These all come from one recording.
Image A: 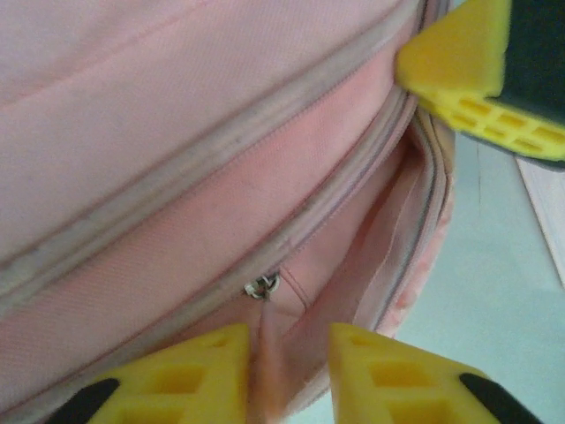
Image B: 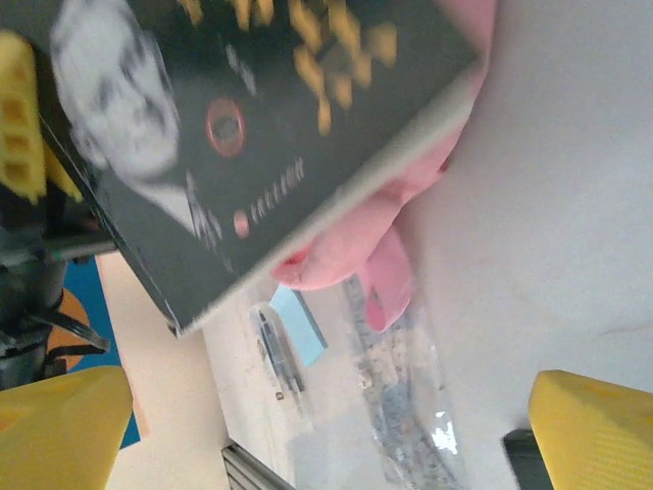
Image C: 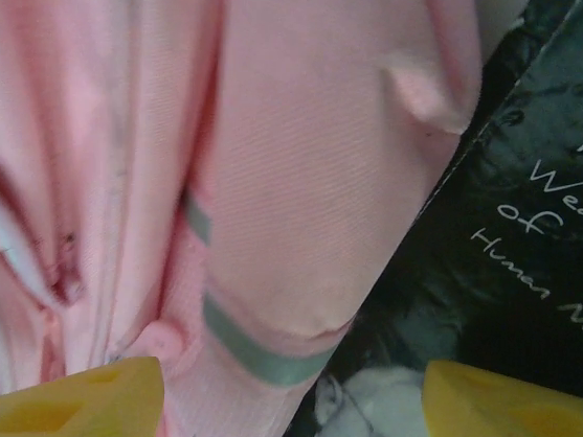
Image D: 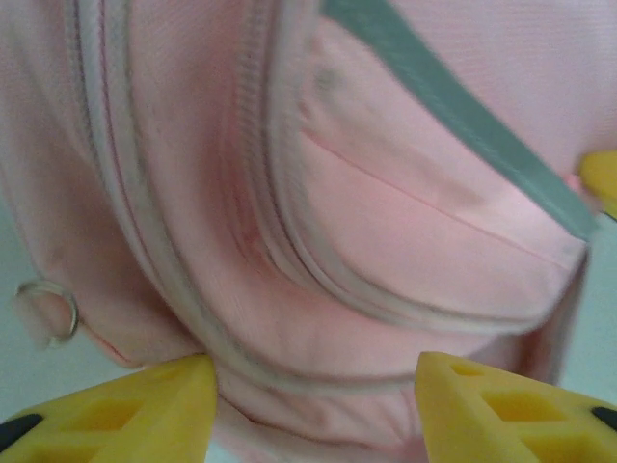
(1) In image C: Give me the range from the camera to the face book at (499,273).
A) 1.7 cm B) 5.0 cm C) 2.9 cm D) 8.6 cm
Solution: D
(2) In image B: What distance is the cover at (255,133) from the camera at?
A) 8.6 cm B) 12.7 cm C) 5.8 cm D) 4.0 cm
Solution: B
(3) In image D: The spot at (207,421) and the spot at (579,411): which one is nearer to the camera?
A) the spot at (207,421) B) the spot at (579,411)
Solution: B
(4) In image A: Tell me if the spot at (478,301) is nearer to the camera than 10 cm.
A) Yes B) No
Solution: B
